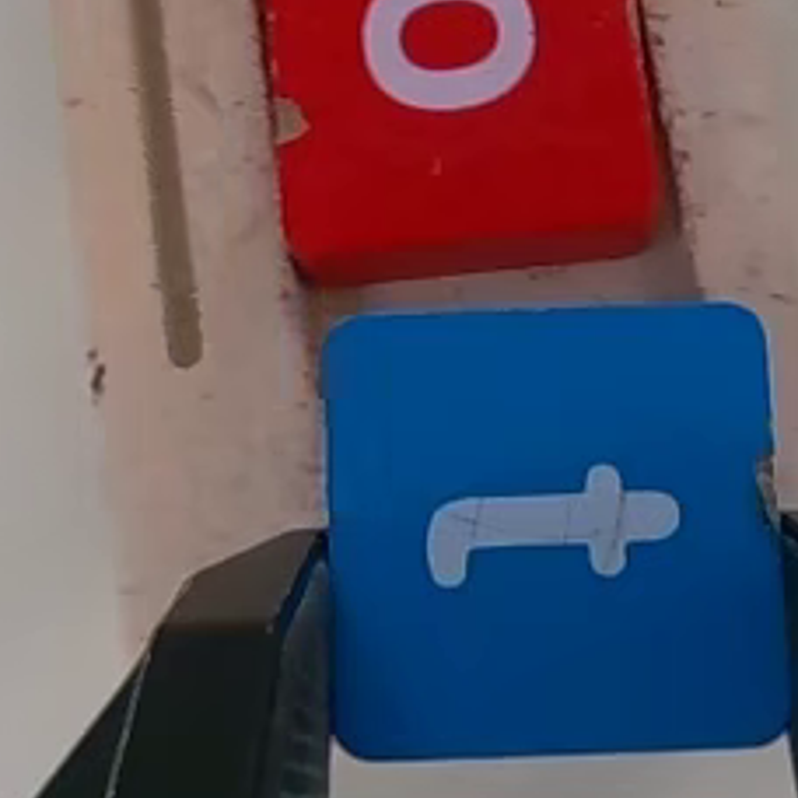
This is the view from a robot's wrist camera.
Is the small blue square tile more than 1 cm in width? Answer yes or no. Yes
